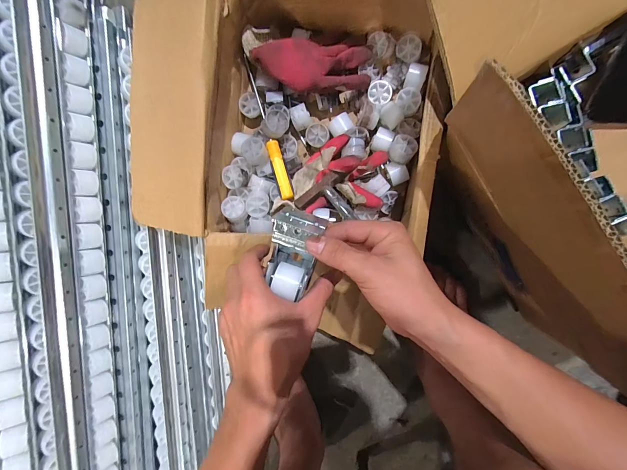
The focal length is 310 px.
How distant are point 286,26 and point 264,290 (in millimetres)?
394

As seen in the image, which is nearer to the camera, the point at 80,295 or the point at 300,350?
the point at 300,350

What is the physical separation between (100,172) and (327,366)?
0.454 m

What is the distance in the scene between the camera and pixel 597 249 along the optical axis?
0.217 m

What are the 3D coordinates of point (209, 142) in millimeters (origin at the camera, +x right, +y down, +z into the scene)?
(-134, -119, 402)

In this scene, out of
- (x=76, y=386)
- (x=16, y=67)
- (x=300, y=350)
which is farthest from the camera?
(x=76, y=386)

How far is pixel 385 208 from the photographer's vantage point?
1.513ft

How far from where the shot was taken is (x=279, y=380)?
0.264 metres

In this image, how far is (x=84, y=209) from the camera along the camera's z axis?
0.418m

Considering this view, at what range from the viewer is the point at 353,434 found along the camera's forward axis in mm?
531

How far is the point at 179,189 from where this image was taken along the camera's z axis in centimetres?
38.8

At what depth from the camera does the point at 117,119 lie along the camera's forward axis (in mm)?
441

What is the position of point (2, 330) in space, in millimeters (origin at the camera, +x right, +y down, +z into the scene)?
(-364, 112, 364)

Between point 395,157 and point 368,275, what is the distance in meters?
0.247

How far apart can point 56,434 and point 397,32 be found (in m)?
0.721

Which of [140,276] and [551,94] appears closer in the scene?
[551,94]

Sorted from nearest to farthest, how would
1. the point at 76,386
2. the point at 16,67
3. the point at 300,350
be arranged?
the point at 300,350
the point at 16,67
the point at 76,386

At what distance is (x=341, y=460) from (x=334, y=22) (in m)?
0.704

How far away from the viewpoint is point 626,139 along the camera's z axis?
0.399 metres

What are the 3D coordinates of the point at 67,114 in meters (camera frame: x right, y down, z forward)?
(-0.319, -0.156, 0.404)

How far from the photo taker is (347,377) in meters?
0.522

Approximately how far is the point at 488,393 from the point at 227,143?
427mm
